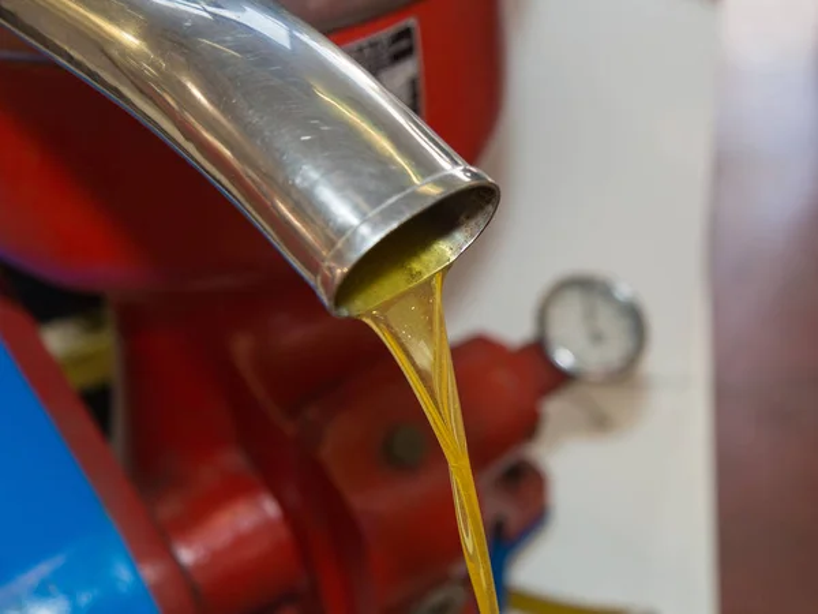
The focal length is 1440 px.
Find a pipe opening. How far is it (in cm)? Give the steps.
Position in the image: (417, 249)
Edge pixels: (334, 310), (498, 190)
Span in the image = √((498 - 334)² + (310 - 190)²) = 203 px
Real span ≈ 6.0 cm
Depth = focal length · real span / span in the image = 1440 · 6.0 / 203 = 42.6 cm
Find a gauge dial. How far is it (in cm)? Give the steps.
Position in the image: (592, 328)
Edge pixels: (551, 291), (634, 364)
Span in the image = √((634 - 551)² + (364 - 291)²) = 111 px
Real span ≈ 5.4 cm
Depth = focal length · real span / span in the image = 1440 · 5.4 / 111 = 70.1 cm
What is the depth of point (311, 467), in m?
0.580
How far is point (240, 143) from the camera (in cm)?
40.9
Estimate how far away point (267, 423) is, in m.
0.605
